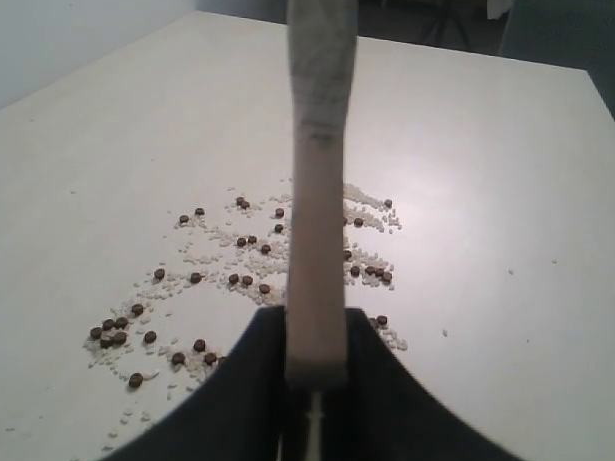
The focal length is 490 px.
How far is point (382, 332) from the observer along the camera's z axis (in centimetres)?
32.6

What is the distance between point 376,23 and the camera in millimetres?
3054

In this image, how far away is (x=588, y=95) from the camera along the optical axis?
28.07 inches

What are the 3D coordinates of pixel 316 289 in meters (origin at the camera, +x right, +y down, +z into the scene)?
(0.002, 0.011, 0.091)

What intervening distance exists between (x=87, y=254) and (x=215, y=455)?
338 mm

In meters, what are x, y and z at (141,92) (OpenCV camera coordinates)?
(-0.203, -0.169, 0.600)

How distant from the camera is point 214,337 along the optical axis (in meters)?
0.313

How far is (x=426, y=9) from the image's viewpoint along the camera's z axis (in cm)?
335.8

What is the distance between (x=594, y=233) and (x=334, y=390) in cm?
42.5

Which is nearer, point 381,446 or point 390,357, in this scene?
point 381,446

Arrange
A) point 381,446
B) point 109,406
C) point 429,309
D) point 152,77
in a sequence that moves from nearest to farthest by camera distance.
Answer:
1. point 381,446
2. point 109,406
3. point 429,309
4. point 152,77

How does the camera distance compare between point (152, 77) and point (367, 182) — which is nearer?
point (367, 182)

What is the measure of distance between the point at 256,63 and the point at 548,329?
0.544 m

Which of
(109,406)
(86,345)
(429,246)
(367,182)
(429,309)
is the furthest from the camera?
(367,182)

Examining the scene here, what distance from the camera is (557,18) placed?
1086 millimetres

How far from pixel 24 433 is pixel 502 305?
303 millimetres

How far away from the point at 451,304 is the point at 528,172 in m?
0.236

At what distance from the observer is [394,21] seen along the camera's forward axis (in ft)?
10.242

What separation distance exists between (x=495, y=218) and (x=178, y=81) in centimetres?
43.0

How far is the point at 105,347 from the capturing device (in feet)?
0.987

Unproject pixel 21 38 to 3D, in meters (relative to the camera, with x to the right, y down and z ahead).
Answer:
(-0.310, -0.208, 0.532)

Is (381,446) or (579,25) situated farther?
(579,25)

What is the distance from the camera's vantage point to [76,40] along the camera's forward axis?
0.615 metres
